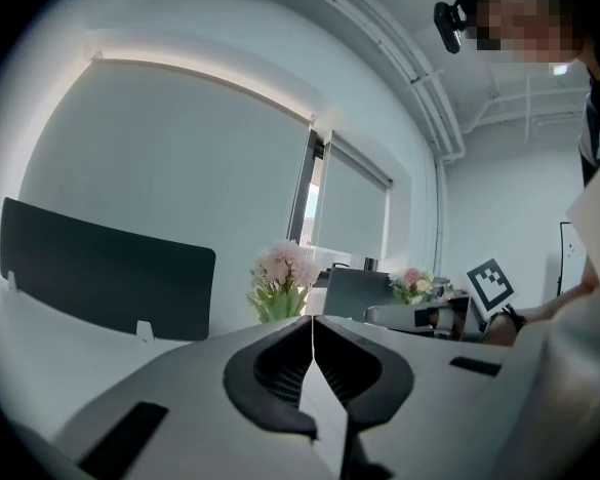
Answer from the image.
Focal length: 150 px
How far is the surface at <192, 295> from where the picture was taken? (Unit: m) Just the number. 0.302
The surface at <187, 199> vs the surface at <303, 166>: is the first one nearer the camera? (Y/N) Y
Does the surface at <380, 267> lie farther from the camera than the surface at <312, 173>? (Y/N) Y
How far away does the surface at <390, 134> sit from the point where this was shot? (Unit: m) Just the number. 0.839
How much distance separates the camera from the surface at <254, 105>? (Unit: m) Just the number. 0.530
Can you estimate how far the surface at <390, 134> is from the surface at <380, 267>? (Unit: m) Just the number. 0.962
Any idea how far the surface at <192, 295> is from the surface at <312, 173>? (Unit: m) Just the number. 0.759
